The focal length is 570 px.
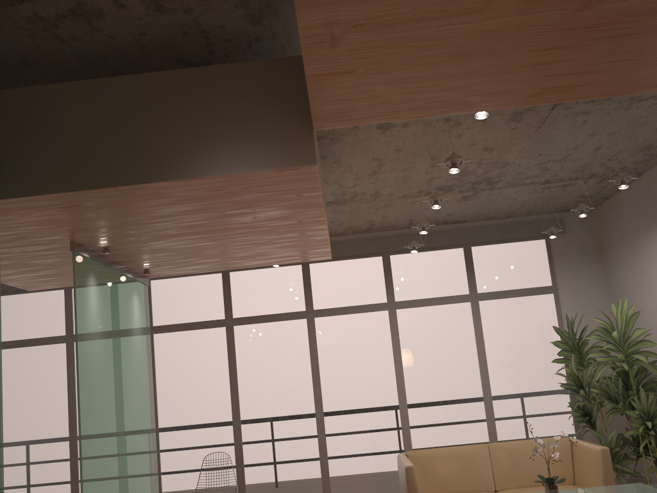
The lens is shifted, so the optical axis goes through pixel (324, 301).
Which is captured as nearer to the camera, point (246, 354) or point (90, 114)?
point (90, 114)

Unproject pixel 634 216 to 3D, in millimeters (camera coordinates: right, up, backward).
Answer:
(3367, 922, -6153)

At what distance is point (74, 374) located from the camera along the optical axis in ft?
23.3

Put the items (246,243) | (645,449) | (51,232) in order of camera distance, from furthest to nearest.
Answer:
(645,449) → (246,243) → (51,232)

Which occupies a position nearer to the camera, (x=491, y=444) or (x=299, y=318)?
(x=491, y=444)

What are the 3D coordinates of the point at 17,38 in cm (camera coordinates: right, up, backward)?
(-151, 129, -278)

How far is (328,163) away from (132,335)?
2120 millimetres

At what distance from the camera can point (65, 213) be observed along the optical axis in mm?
3051

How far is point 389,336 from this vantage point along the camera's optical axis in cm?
698

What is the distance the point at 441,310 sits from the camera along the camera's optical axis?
700 centimetres

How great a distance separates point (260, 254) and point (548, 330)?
4134mm

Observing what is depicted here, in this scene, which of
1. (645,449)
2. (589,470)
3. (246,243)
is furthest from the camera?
(645,449)

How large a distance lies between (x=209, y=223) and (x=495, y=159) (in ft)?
9.30

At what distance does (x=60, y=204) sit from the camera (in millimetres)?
2908

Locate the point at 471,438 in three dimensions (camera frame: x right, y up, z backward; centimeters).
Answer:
(176, -164, -677)

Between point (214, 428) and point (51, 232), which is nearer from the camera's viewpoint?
point (51, 232)

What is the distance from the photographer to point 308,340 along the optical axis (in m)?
7.02

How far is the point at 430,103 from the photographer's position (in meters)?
2.57

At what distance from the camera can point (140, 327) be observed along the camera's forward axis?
459cm

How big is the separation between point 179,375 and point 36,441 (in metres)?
1.94

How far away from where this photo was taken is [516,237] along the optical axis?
7034 millimetres

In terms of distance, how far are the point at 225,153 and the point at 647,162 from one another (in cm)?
461

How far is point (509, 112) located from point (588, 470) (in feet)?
10.7
